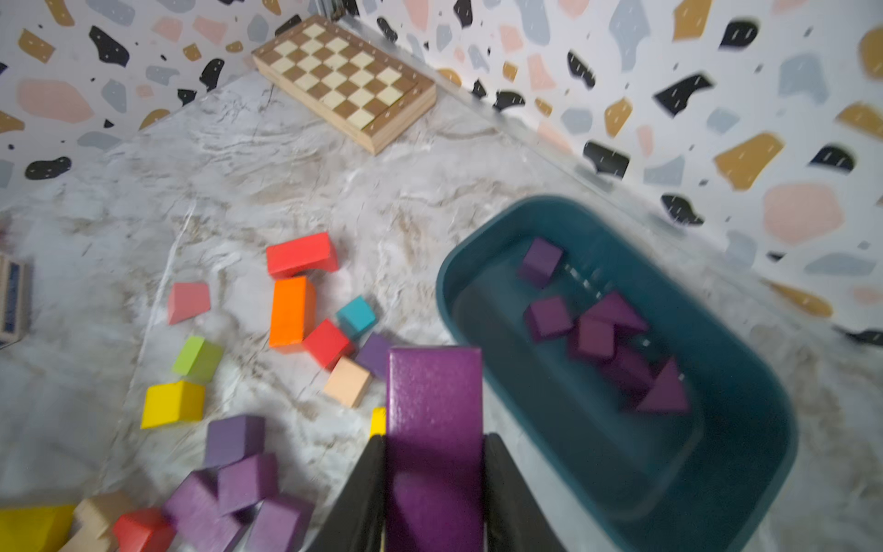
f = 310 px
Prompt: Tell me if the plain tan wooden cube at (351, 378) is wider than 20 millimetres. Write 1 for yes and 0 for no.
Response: 1

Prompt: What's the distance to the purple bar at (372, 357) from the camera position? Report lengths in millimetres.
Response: It's about 271 millimetres away.

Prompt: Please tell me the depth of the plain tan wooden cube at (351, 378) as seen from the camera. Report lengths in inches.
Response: Looks like 10.2 inches.

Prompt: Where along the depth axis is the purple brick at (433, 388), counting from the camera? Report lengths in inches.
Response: That's 3.5 inches.

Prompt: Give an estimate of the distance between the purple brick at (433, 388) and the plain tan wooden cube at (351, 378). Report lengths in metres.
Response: Roughly 0.193 metres.

